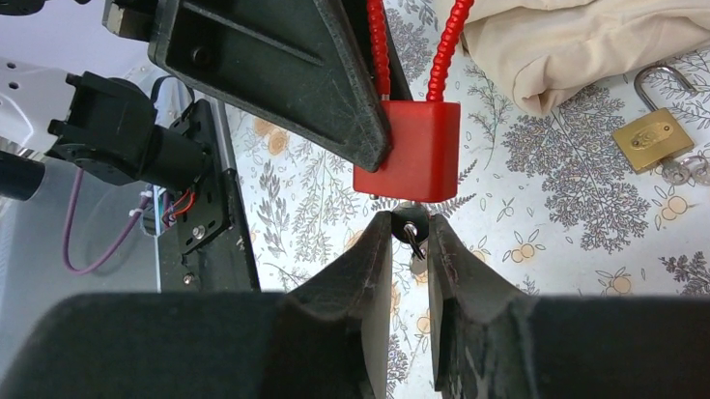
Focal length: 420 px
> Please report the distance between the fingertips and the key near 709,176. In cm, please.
20.7
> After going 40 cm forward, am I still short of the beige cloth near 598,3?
No.
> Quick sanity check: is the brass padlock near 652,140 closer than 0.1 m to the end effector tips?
No.
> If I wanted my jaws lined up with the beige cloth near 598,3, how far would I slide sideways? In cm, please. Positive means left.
-12.6
